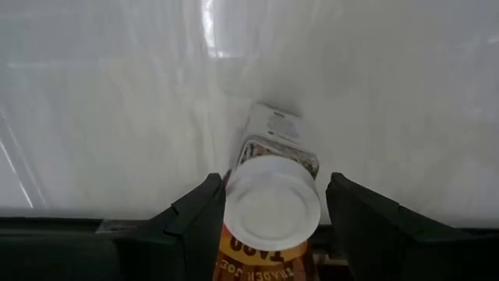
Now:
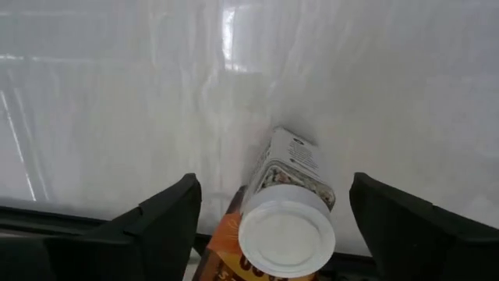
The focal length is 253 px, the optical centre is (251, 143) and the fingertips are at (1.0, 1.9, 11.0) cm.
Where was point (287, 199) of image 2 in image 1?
[267, 172]
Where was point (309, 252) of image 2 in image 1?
[295, 223]
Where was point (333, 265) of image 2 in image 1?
[326, 238]
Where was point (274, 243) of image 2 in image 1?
[259, 218]
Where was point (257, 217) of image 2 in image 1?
[240, 192]
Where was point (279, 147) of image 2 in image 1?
[257, 122]
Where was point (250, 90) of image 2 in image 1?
[232, 74]
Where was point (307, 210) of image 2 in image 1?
[289, 180]
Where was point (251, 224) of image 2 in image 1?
[234, 200]
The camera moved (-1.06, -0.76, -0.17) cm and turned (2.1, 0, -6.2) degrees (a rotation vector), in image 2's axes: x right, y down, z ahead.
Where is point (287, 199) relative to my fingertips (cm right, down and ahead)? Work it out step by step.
Match in image 1: (267, 172)
Lens distortion: small
Without the rotation = (267, 172) rotated by (-2.1, 0, 6.2) degrees = (263, 183)
Shift in x = 263 - 287 = -24 px
Pixels from centre = 263 - 251 = 12 px
Depth = (focal length * move right - pixels from centre * move ahead) / shift = (253 * (-1.06) - 12 * (-0.17)) / (-24) = (-268.18 - (-2.04)) / (-24) = -266.14 / (-24) = 11.1 cm
Right of the camera = (x - centre x) * depth / focal length = (287 - 251) * 11.1 / 253 = 1.6 cm
Down from the camera = (y - centre y) * depth / focal length = (199 - 143) * 11.1 / 253 = 2.5 cm
From the fingertips = (right, down, depth) - fingertips = (1.6, 2.5, 11.1) - (1.0, 1.9, 11.0) = (0.6, 0.6, 0.1) cm
If I closed now, would that point be between the fingertips? yes
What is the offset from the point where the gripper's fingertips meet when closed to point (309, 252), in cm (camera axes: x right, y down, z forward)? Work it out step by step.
Match in image 1: (295, 223)
Lens distortion: small
Without the rotation = (295, 223) rotated by (-2.1, 0, 6.2) degrees = (286, 238)
Shift in x = 286 - 309 = -23 px
Pixels from centre = 286 - 251 = 35 px
Depth = (focal length * move right - pixels from centre * move ahead) / shift = (253 * (-1.06) - 35 * (-0.17)) / (-23) = (-268.18 - (-5.95)) / (-23) = -262.23 / (-23) = 11.4 cm
Right of the camera = (x - centre x) * depth / focal length = (309 - 251) * 11.4 / 253 = 2.6 cm
Down from the camera = (y - centre y) * depth / focal length = (252 - 143) * 11.4 / 253 = 4.9 cm
From the fingertips = (right, down, depth) - fingertips = (2.6, 4.9, 11.4) - (1.0, 1.9, 11.0) = (1.6, 3.0, 0.4) cm
If I closed now, would that point be between the fingertips? no
